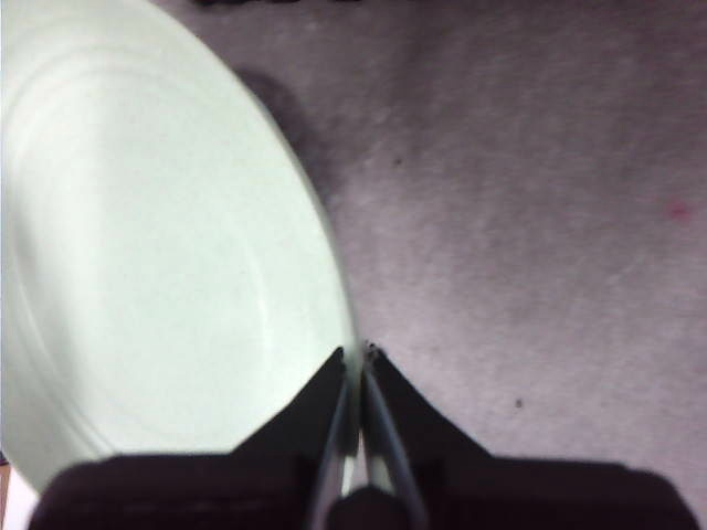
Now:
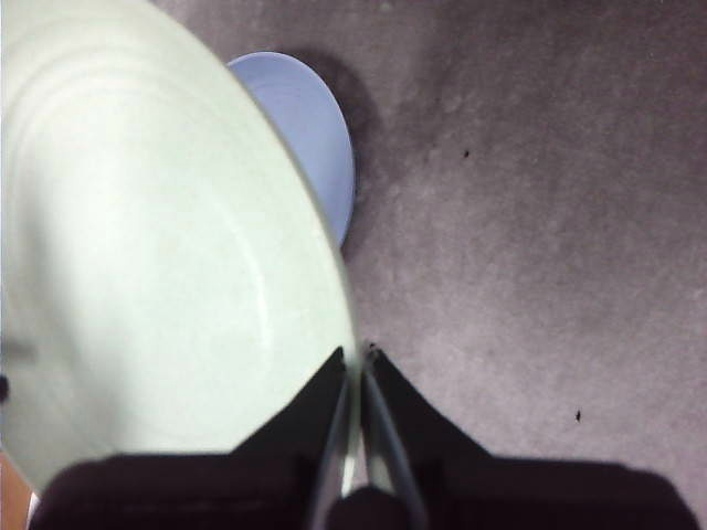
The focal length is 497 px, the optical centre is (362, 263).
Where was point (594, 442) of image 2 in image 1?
[535, 426]
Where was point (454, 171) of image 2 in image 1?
[388, 179]
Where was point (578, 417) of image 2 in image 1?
[518, 405]
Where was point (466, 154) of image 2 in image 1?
[397, 161]
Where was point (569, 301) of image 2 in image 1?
[501, 295]
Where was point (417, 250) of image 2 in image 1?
[360, 257]
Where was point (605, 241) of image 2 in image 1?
[528, 235]
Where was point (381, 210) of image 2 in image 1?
hidden
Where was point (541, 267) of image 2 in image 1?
[474, 265]
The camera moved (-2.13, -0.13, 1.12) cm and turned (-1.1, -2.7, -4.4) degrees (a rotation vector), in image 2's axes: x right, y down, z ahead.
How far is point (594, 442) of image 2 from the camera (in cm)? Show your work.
Same point in image 1: (535, 426)
Lens distortion: small
Without the rotation = (535, 426) rotated by (1.1, 2.7, 4.4) degrees = (548, 432)
Parallax in x = 548 - 594 = -46 px
Pixels from centre = 548 - 362 = 186 px
Depth = (focal length * move right - pixels from centre * move ahead) / parallax = (497 * (-2.13) - 186 * 1.12) / (-46) = (-1058.61 - 208.32) / (-46) = -1266.93 / (-46) = 27.5 cm
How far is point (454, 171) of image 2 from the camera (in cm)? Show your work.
Same point in image 1: (388, 179)
Lens distortion: small
Without the rotation = (388, 179) rotated by (1.1, 2.7, 4.4) degrees = (418, 172)
Parallax in x = 418 - 454 = -36 px
Pixels from centre = 418 - 362 = 56 px
Depth = (focal length * move right - pixels from centre * move ahead) / parallax = (497 * (-2.13) - 56 * 1.12) / (-36) = (-1058.61 - 62.72) / (-36) = -1121.33 / (-36) = 31.1 cm
